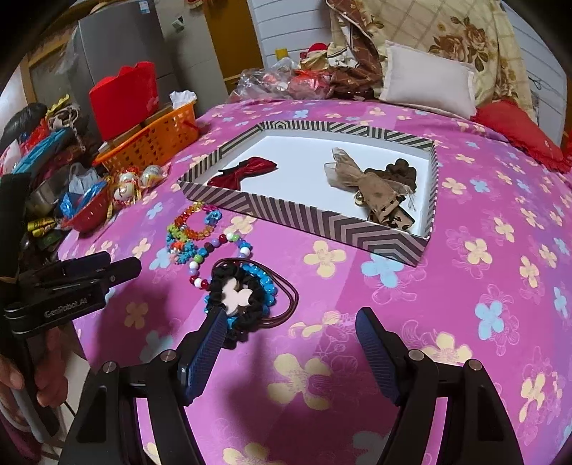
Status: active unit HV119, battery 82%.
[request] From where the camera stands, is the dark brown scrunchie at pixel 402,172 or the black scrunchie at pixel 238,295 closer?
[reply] The black scrunchie.
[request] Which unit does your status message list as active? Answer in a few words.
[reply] Unit HV119
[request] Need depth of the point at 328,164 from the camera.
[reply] 9.9 in.
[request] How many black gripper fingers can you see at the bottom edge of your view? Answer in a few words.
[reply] Two fingers
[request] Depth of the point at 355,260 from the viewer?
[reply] 7.5 in.
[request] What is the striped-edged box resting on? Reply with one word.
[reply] Table
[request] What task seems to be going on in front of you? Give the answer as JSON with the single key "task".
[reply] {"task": "sorting hair accessories and jewellery into a box"}
